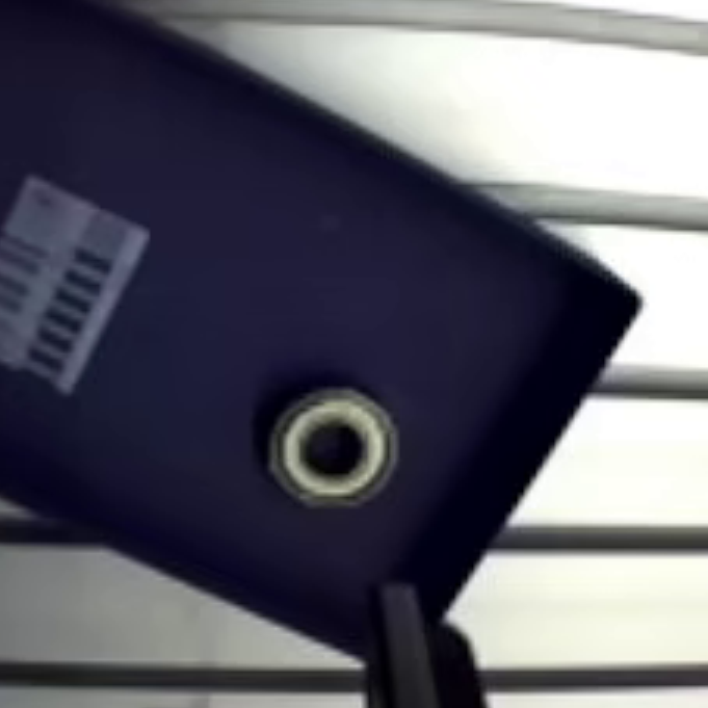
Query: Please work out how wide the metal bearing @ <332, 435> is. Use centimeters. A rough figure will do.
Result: 3
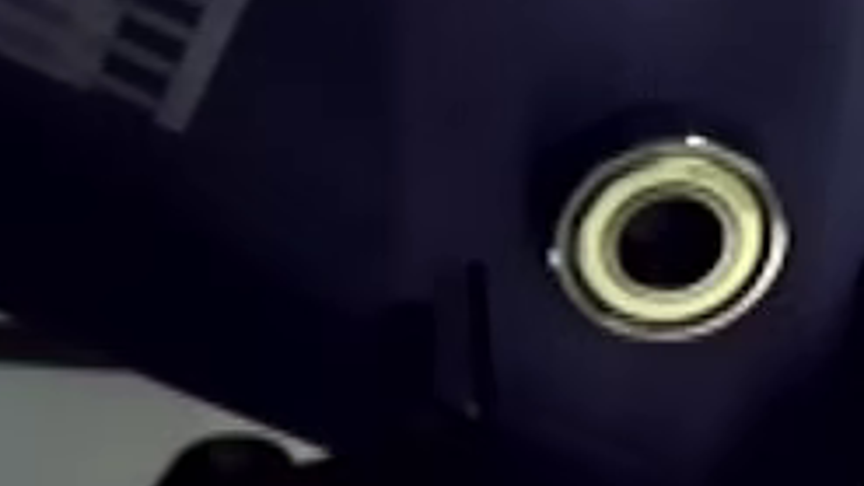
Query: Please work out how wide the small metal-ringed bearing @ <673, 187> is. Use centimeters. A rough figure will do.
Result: 3
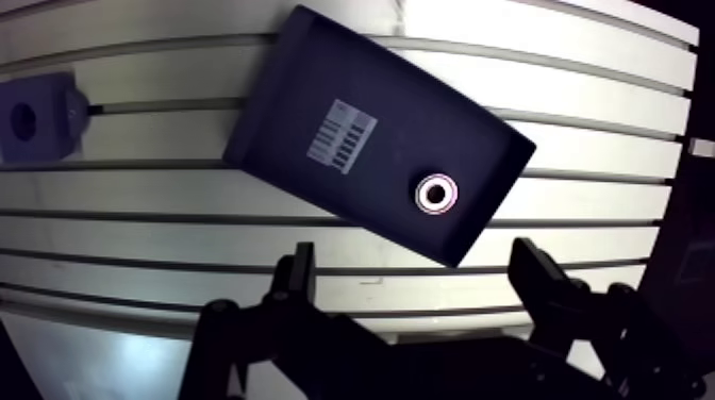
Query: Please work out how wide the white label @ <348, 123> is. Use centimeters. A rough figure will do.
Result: 4
